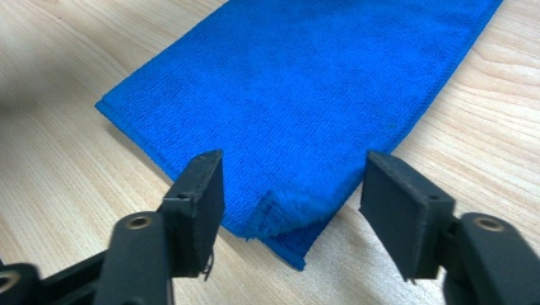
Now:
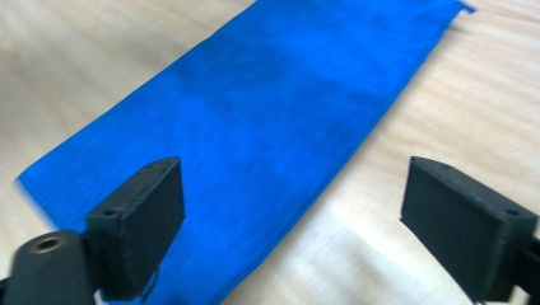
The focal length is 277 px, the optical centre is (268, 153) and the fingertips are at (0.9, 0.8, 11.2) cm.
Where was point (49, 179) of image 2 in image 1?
[131, 105]
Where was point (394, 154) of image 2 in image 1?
[493, 72]
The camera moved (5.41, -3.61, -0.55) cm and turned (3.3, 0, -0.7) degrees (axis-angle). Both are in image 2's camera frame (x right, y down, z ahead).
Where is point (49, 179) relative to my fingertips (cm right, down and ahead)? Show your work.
Same point in image 1: (131, 105)
Lens distortion: small
Corrected for the turn = (131, 105) rotated by (-3.3, 0, 0.7) degrees = (133, 120)
Disparity in x = 133 - 49 = 84 px
Pixels from centre = 133 - 268 = -135 px
Depth = (focal length × move right - pixels from centre × move ahead) / disparity = (277 × 5.41 - (-135) × (-0.55)) / 84 = (1498.57 - 74.25) / 84 = 1424.32 / 84 = 17.0 cm
Right of the camera ≈ -13.6 cm
Down from the camera ≈ 1.7 cm
Offset = (right, down, depth) - fingertips = (-13.6, 1.7, 17.0) - (0.9, 0.8, 11.2) = (-14.5, 0.9, 5.8) cm
Would closing now pinch that exact spot? no
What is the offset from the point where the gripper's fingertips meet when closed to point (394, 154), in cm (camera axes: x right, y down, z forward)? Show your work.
Same point in image 1: (493, 72)
Lens distortion: small
Corrected for the turn = (493, 72) rotated by (-3.3, 0, 0.7) degrees = (491, 92)
Disparity in x = 491 - 394 = 97 px
Pixels from centre = 491 - 268 = 223 px
Depth = (focal length × move right - pixels from centre × move ahead) / disparity = (277 × 5.41 - 223 × (-0.55)) / 97 = (1498.57 - (-122.65)) / 97 = 1621.22 / 97 = 16.7 cm
Right of the camera = (x - centre x) × depth / focal length = (394 - 268) × 16.7 / 277 = 7.6 cm
Down from the camera = (y - centre y) × depth / focal length = (154 - 153) × 16.7 / 277 = 0.1 cm
Offset = (right, down, depth) - fingertips = (7.6, 0.1, 16.7) - (0.9, 0.8, 11.2) = (6.7, -0.7, 5.5) cm
Would closing now pinch that exact spot? no
